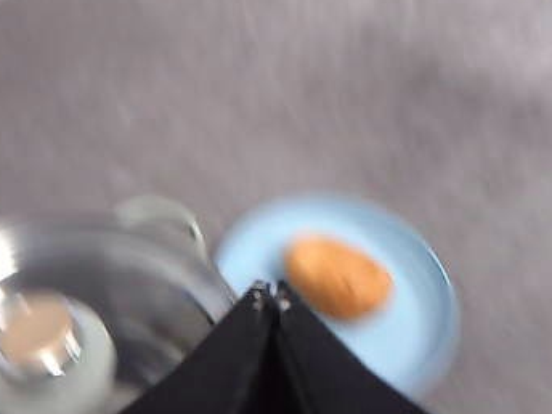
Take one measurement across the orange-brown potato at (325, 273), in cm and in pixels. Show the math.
Real span ≈ 8.9 cm
Edge pixels: (284, 253), (383, 302)
Apparent span = √((383 − 284)² + (302 − 253)²) = 110 px
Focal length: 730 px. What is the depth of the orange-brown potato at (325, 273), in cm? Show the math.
Distance from the camera = focal length × real span / apparent span = 730 × 8.9 / 110 = 59.1 cm
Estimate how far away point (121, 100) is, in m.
0.794
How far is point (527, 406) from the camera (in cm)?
56.7
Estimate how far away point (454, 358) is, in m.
0.592
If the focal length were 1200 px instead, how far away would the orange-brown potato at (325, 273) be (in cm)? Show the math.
Distance from the camera = focal length × real span / apparent span = 1200 × 8.9 / 110 = 97.1 cm
